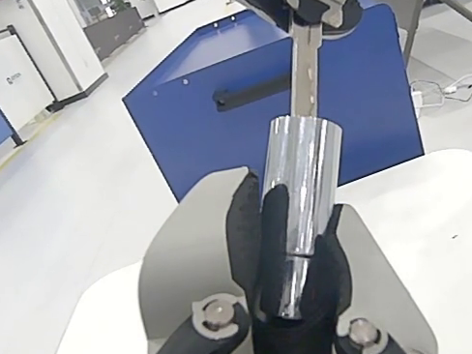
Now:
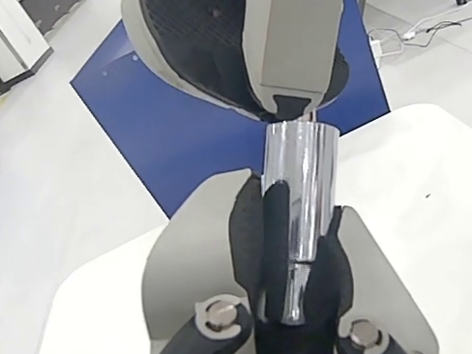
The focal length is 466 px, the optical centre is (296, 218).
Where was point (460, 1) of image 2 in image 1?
out of view
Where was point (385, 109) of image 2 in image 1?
[419, 152]
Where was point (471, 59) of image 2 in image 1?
out of view
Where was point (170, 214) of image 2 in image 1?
hidden
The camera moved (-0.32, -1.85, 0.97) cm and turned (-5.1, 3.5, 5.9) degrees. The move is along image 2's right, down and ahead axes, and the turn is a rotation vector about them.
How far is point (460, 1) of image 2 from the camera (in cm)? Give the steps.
Match in image 1: out of view, so can't triangulate
Estimated depth: about 241.7 cm
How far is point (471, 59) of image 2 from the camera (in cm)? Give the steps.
Match in image 1: out of view, so can't triangulate
Estimated depth: about 197.7 cm
